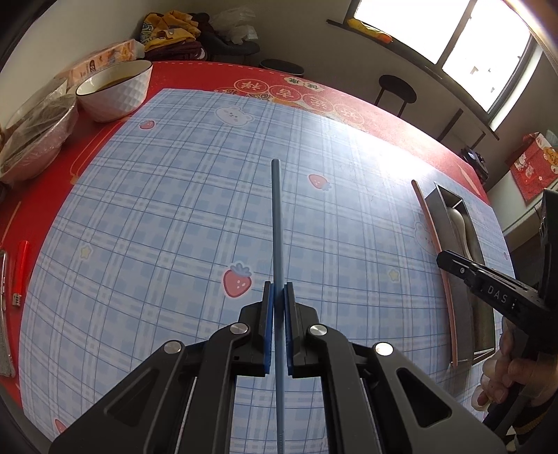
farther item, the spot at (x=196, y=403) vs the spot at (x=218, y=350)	spot at (x=218, y=350)
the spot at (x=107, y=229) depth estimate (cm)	17
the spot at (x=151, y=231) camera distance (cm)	18
